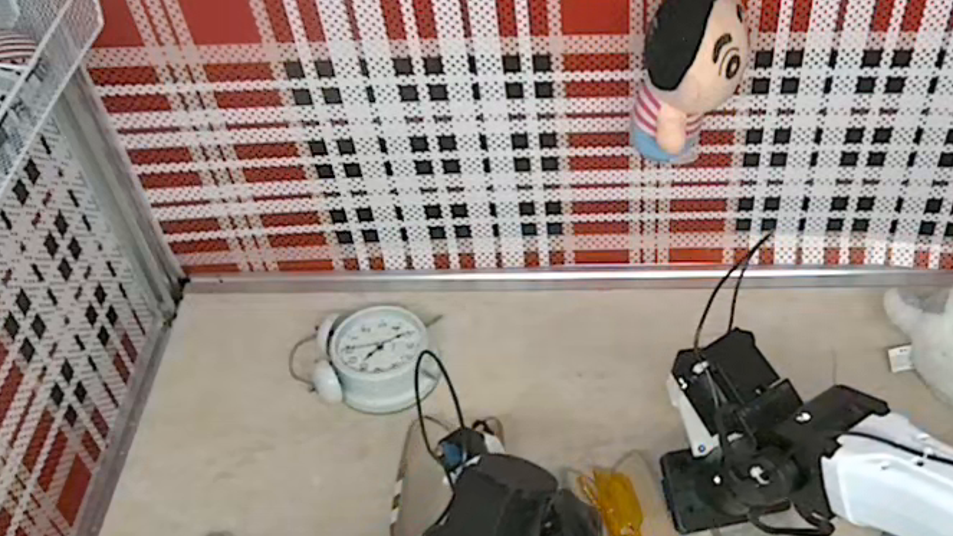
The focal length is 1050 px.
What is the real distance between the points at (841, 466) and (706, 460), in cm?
19.9
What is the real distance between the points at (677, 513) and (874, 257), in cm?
57.5
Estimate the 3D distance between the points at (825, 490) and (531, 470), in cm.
19.8
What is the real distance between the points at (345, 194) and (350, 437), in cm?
29.0
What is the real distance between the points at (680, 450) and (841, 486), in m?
0.21
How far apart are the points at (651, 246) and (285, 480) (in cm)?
50.8
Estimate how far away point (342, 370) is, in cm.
109.2
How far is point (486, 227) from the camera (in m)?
1.26
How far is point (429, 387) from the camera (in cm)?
112.4
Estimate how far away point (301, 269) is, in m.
1.29
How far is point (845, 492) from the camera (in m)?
0.66
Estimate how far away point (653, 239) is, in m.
1.27
